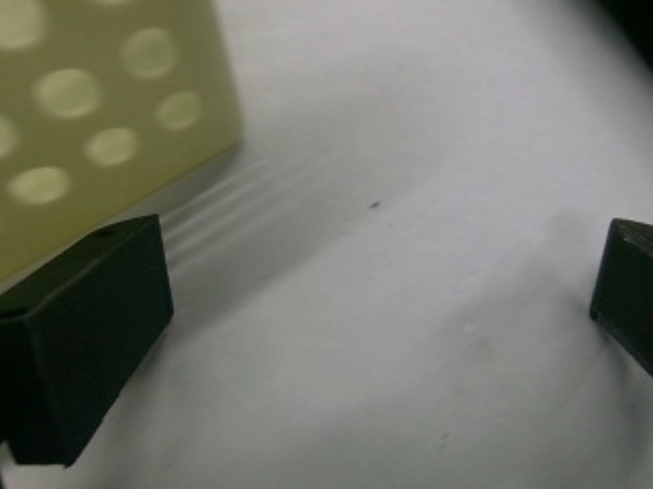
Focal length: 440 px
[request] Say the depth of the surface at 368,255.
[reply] Somewhere near 10.3 cm.
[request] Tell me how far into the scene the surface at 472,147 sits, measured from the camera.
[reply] It's 11.5 cm away.
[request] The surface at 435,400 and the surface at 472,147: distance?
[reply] I get 6.5 cm.
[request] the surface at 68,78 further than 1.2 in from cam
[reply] Yes.
